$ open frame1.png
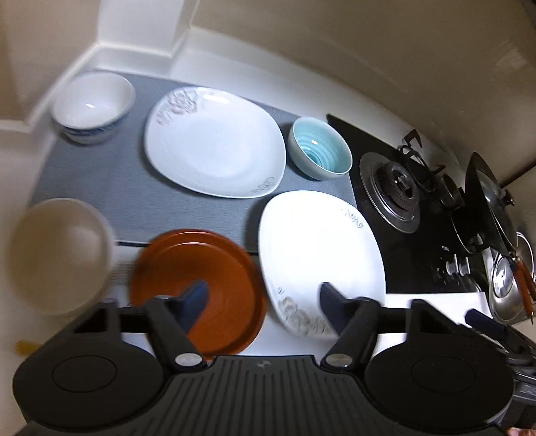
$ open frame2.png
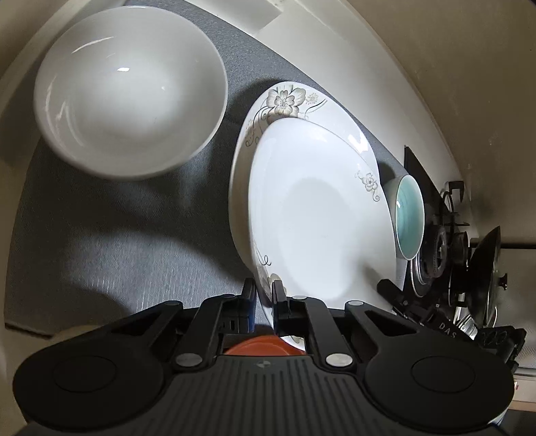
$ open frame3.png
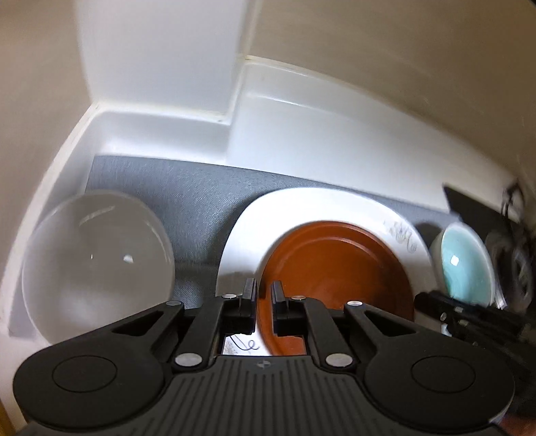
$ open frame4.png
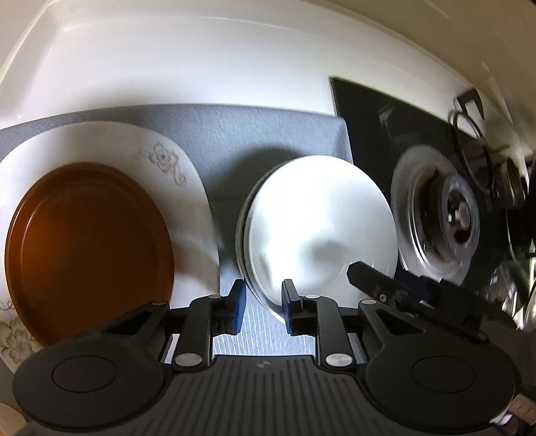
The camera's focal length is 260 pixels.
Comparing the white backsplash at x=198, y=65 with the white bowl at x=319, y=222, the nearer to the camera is the white bowl.
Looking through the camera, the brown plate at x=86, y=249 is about 16 cm away.
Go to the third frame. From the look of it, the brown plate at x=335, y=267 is 22 cm from the camera.
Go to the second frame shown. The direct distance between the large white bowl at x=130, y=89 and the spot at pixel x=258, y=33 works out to 16 cm.
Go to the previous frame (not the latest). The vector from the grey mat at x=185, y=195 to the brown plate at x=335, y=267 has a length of 15 cm.
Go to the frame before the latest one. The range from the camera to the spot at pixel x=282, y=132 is 32 cm.
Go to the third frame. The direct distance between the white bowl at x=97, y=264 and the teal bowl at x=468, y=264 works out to 42 cm.
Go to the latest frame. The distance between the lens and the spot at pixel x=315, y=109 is 26 cm.
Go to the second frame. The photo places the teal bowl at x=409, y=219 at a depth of 39 cm.
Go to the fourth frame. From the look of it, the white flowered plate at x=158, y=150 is 17 cm from the camera.
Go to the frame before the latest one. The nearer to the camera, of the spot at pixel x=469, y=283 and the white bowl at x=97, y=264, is the white bowl at x=97, y=264.
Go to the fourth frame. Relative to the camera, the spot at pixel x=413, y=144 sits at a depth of 30 cm.
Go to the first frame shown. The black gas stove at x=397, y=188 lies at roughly 50 cm from the camera.
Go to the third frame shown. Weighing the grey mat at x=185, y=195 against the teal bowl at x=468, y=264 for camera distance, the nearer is the grey mat.
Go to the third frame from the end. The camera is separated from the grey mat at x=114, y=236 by 15 cm.
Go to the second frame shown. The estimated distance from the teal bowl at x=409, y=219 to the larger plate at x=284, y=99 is 30 cm.
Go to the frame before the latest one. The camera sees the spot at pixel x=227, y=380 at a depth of 5 cm.
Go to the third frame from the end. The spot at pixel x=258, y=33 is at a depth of 23 cm.
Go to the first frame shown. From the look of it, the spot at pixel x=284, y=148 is 41 cm from the camera.
